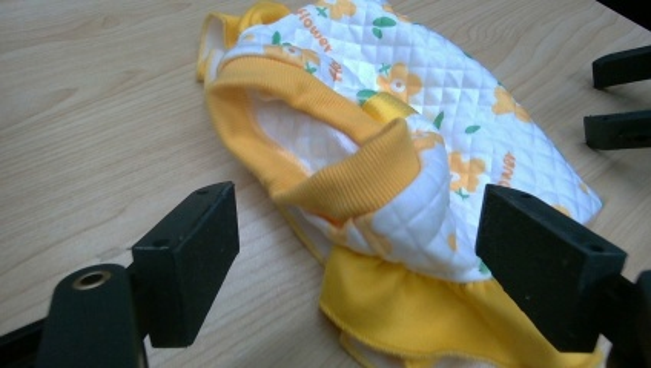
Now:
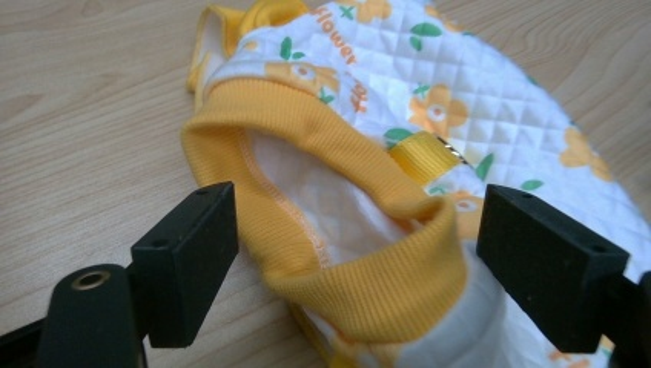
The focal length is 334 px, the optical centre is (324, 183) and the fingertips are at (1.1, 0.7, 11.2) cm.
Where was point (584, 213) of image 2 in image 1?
[511, 146]
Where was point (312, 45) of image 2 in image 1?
[296, 37]
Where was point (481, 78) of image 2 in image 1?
[429, 56]
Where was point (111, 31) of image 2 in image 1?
[128, 38]
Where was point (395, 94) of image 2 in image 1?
[364, 73]
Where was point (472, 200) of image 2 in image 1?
[426, 133]
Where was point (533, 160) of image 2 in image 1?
[473, 112]
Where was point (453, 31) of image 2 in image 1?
[405, 22]
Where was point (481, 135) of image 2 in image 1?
[433, 99]
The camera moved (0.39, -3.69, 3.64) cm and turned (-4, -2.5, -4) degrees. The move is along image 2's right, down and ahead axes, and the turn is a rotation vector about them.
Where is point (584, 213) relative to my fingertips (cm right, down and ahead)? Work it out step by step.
Match in image 1: (511, 146)
Lens distortion: small
With the camera's turn undone = (511, 146) rotated by (4, 2.5, 4) degrees = (535, 135)
Shift in y = 135 − 213 = -78 px
Pixels from centre = 135 − 183 = -48 px
Depth = (focal length × move down − pixels from centre × move ahead) / shift = (334 × (-3.69) − (-48) × 3.64) / (-78) = (-1232.46 − (-174.72)) / (-78) = -1057.74 / (-78) = 13.6 cm
Right of the camera = (x − centre x) × depth / focal length = (584 − 324) × 13.6 / 334 = 10.6 cm
Down from the camera = (y − centre y) × depth / focal length = (213 − 183) × 13.6 / 334 = 1.2 cm
From the fingertips = (right, down, depth) − fingertips = (10.6, 1.2, 13.6) − (1.1, 0.7, 11.2) = (9.5, 0.5, 2.4) cm
Would closing now pinch that exact spot? no
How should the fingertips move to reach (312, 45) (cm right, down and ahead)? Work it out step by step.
Match in image 1: (296, 37)
Lens distortion: small
With the camera's turn undone = (296, 37) rotated by (4, 2.5, 4) degrees = (321, 8)
Shift in y = 8 − 45 = -37 px
Pixels from centre = 8 − 183 = -175 px
Depth = (focal length × move down − pixels from centre × move ahead) / shift = (334 × (-3.69) − (-175) × 3.64) / (-37) = (-1232.46 − (-637)) / (-37) = -595.46 / (-37) = 16.1 cm
Right of the camera = (x − centre x) × depth / focal length = (312 − 324) × 16.1 / 334 = -0.6 cm
Down from the camera = (y − centre y) × depth / focal length = (45 − 183) × 16.1 / 334 = -6.7 cm
From the fingertips = (right, down, depth) − fingertips = (-0.6, -6.7, 16.1) − (1.1, 0.7, 11.2) = (-1.7, -7.4, 4.9) cm
Would closing now pinch that exact spot? no
